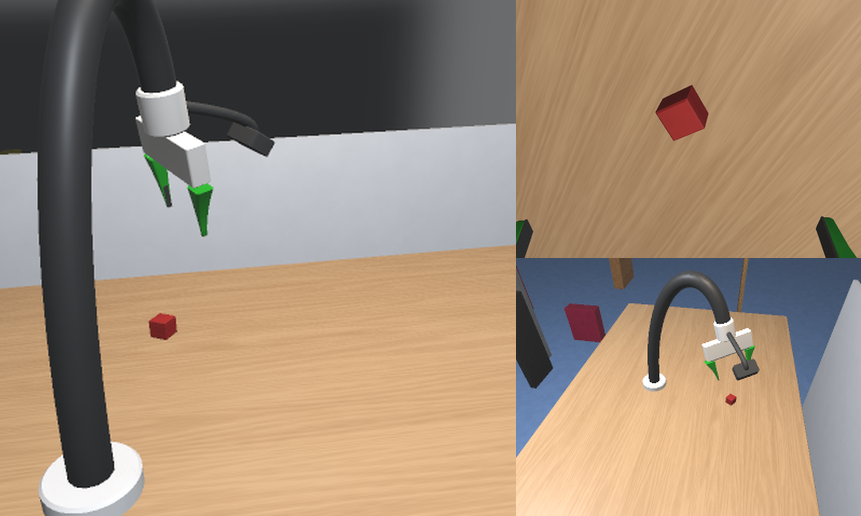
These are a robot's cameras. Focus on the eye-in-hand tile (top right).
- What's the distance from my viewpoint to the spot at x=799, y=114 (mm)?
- 276 millimeters.
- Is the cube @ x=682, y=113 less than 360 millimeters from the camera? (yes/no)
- Yes.
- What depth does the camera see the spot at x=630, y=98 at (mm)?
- 294 millimeters.
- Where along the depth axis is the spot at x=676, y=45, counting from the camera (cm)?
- 26.5 centimeters.
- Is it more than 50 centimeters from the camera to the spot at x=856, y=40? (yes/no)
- No.
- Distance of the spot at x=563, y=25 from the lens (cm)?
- 27.2 centimeters.
